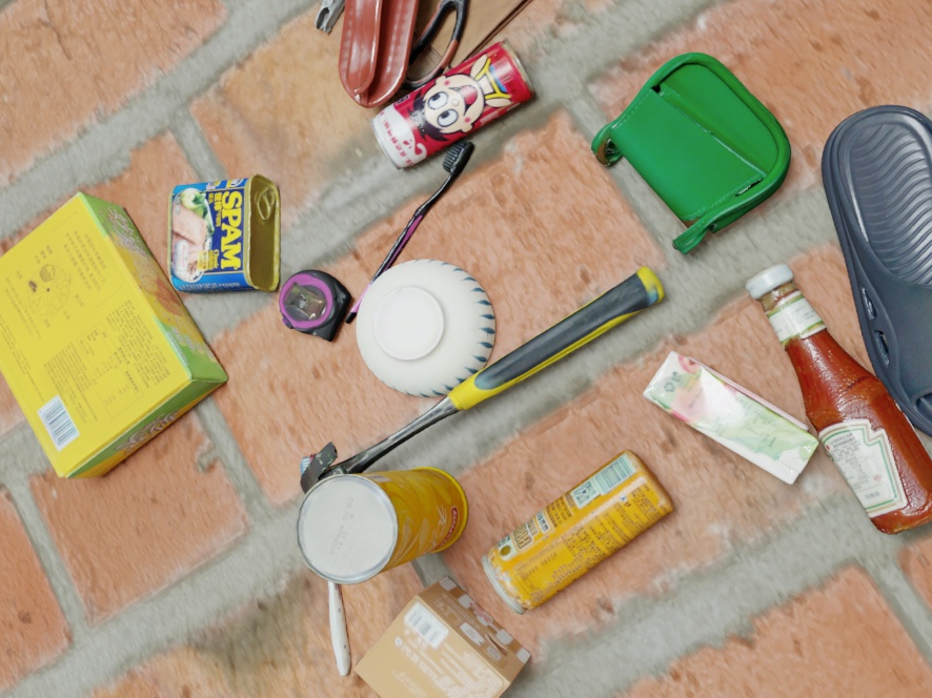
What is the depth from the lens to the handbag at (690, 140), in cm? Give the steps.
Opposite edges: (648, 79), (758, 205)
Physical span across the line of sight ≈ 13.0 cm
Span in pixels = √((758 − 648)² + (205 − 79)²) = 167 px
Focal length ≈ 970 px
Depth = focal length × physical span ÷ span in pixels = 970 × 13.0 ÷ 167 = 75.5 cm
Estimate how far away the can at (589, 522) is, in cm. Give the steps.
Opposite edges: (495, 590), (654, 476)
Physical span across the line of sight ≈ 15.1 cm
Span in pixels = √((654 − 495)² + (590 − 476)²) = 196 px
Depth = focal length × physical span ÷ span in pixels = 970 × 15.1 ÷ 196 = 74.7 cm
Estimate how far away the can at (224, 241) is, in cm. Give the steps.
Opposite edges: (224, 180), (224, 291)
Physical span across the line of sight ≈ 9.9 cm
Span in pixels = 291 − 180 = 111 px
Depth = focal length × physical span ÷ span in pixels = 970 × 9.9 ÷ 111 = 86.5 cm
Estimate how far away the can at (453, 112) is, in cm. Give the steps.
Opposite edges: (381, 147), (522, 66)
Physical span across the line of sight ≈ 13.6 cm
Span in pixels = √((522 − 381)² + (147 − 66)²) = 163 px
Depth = focal length × physical span ÷ span in pixels = 970 × 13.6 ÷ 163 = 80.9 cm
